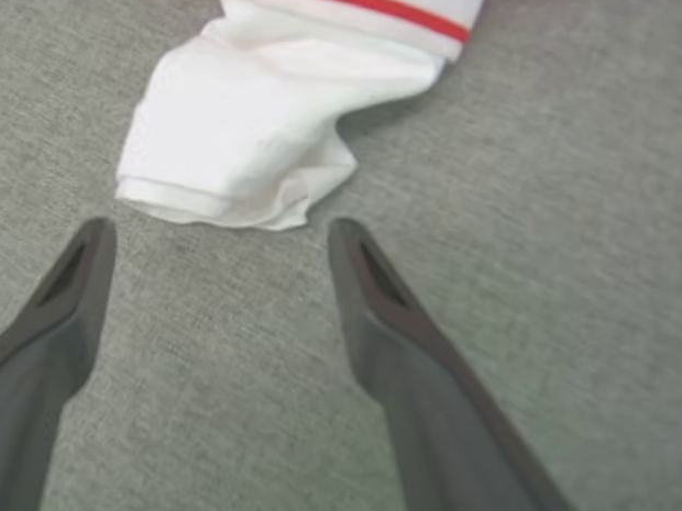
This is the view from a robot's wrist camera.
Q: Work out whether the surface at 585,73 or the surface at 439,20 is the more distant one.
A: The surface at 585,73 is further.
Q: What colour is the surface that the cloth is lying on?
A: The surface is grey.
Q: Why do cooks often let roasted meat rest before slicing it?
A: Resting helps the meat keep more of its juices when it is cut.
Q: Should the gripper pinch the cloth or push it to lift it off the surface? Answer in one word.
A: Pinch
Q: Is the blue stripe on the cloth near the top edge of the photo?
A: The stripe near the top edge is red, not blue.
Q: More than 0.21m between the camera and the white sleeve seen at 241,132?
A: No
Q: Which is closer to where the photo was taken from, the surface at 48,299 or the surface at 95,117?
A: Pretty sure it's the surface at 48,299.
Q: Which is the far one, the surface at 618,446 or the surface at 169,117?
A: The surface at 618,446 lies farther out.
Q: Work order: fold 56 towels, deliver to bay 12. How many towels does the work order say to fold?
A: 56 towels
